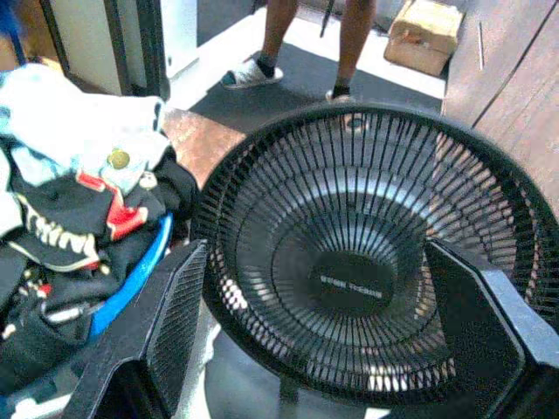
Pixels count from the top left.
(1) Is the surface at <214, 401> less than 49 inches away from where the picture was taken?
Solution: yep
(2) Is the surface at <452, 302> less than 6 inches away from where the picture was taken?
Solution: yep
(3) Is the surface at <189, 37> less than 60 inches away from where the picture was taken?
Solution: yep
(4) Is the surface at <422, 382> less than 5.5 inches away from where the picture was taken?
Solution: nope
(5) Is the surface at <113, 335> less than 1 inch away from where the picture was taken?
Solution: nope
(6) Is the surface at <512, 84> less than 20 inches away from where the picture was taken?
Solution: nope
